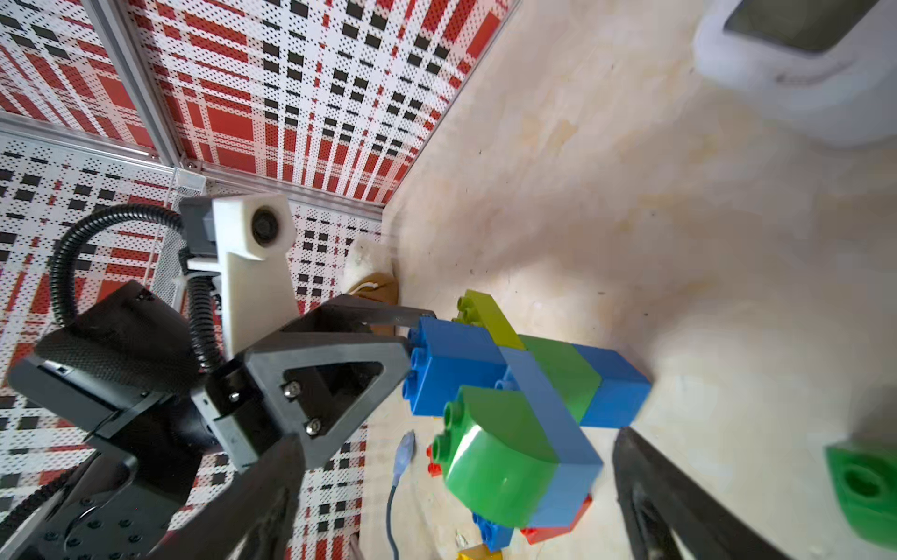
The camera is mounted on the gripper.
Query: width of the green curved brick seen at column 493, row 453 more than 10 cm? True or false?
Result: False
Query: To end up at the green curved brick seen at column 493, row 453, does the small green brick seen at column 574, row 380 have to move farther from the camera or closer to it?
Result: Closer
